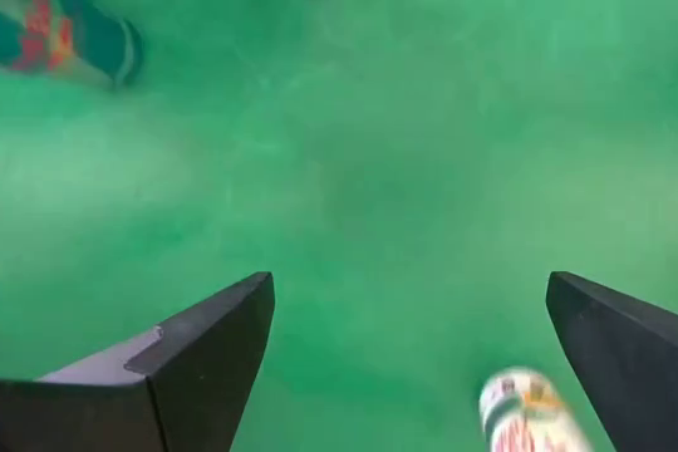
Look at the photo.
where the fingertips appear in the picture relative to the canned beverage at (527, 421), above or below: Above.
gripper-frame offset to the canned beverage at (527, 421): Right 7.7 cm, then down 14.1 cm, then forward 9.3 cm.
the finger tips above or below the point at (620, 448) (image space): Above.
